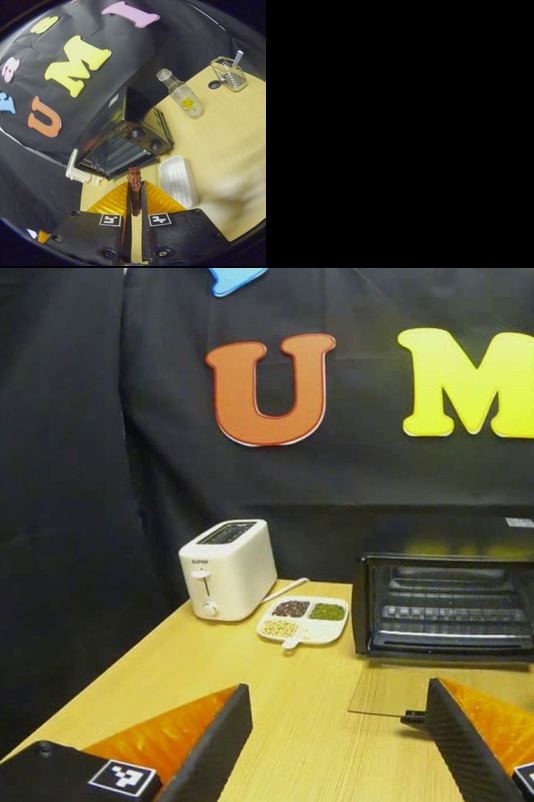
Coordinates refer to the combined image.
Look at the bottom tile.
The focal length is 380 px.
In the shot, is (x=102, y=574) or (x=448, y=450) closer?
(x=448, y=450)

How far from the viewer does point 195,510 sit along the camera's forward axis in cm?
87.2

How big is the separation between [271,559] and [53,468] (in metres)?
0.515

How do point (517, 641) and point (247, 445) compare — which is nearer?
point (517, 641)

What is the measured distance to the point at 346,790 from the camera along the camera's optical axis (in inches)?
11.20

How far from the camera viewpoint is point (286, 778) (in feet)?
1.030

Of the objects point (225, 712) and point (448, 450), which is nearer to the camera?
point (225, 712)

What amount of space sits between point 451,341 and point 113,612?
1.037m

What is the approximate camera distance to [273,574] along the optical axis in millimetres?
778

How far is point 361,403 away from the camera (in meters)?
0.714

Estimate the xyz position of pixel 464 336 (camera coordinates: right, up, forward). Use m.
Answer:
(0.401, 0.498, 0.605)

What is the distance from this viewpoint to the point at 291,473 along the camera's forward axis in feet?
2.600

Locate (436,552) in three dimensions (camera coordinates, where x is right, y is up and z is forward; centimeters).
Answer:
(21.2, -2.5, 42.6)

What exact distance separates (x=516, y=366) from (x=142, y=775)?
2.962 feet

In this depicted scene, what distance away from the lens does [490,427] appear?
648 mm

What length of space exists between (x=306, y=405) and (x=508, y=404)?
0.444m

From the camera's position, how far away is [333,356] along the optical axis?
2.282 ft
